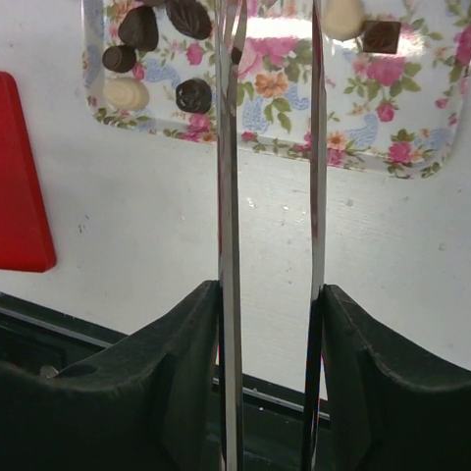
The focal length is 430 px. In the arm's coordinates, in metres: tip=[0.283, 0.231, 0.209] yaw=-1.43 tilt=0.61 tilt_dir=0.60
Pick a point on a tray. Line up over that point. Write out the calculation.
Tray: at (355, 129)
Going straight down, the gripper lands at: (349, 176)
Error right in the picture ≈ 0.003 m
Error up in the picture ≈ 0.036 m
Picture right, in the arm's axes = (cos(yaw), sin(yaw)) = (cos(-1.43), sin(-1.43)) = (0.140, -0.990)
Picture up, in the arm's axes = (-sin(yaw), cos(yaw)) = (0.990, 0.140)
Move = error right × picture right + error up × picture up = 0.003 × (0.140, -0.990) + 0.036 × (0.990, 0.140) = (0.036, 0.002) m
Goal = tip + move = (0.283, 0.231) + (0.036, 0.002) = (0.319, 0.233) m
Distance to move = √(0.036² + 0.002²) = 0.036 m
Already lined up (within 0.02 m)? 0.036 ≥ 0.02, so no
